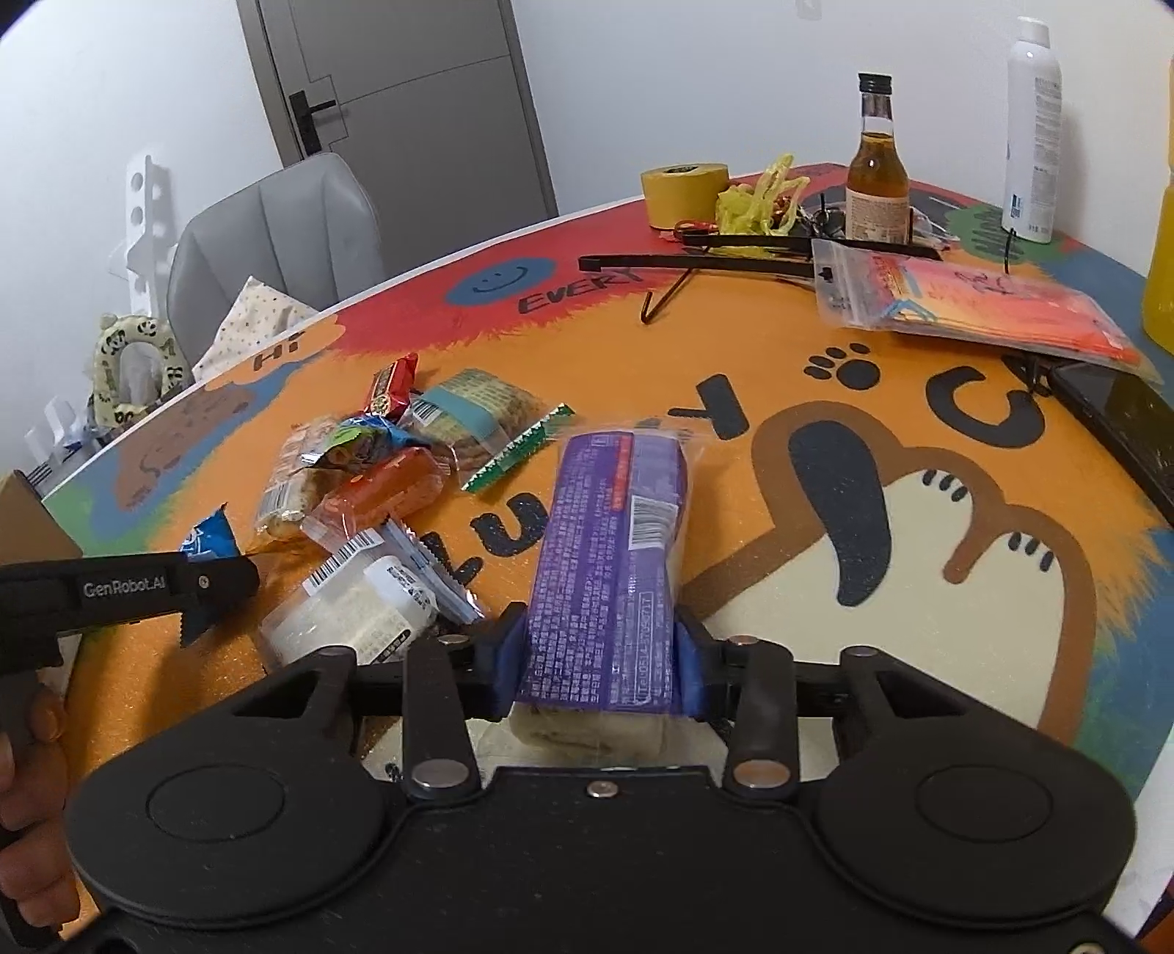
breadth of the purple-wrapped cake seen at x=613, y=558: 3.5 cm
